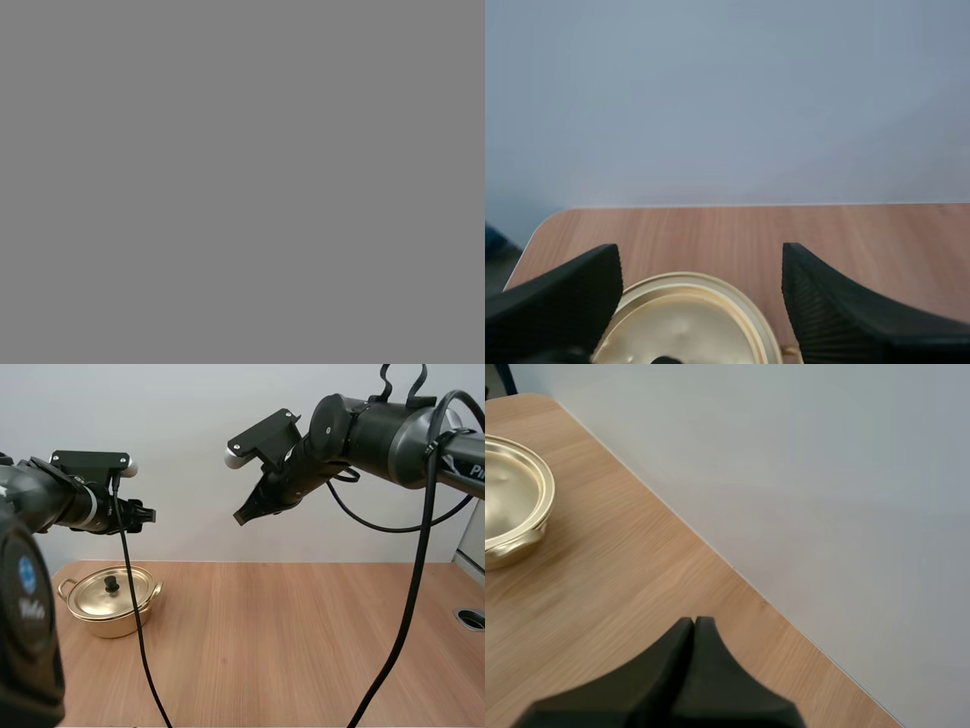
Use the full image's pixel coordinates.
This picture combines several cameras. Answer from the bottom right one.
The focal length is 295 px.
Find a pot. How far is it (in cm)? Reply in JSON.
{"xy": [511, 508], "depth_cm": 32.5}
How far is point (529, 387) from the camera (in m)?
0.565
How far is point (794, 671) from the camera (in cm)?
41.0
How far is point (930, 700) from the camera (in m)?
0.358
